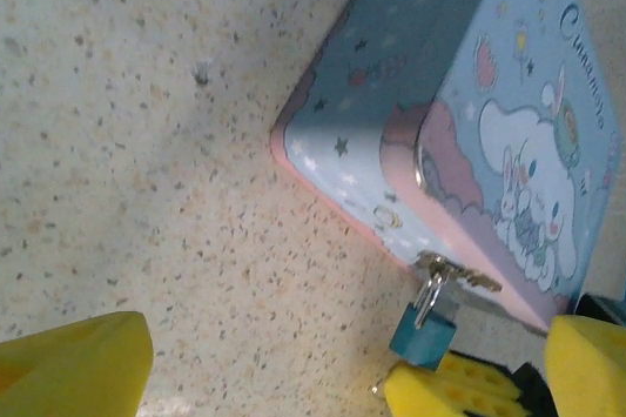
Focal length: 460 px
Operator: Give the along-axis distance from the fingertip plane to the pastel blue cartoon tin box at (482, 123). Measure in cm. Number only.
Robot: 7.8
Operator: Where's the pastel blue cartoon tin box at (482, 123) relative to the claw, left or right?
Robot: right
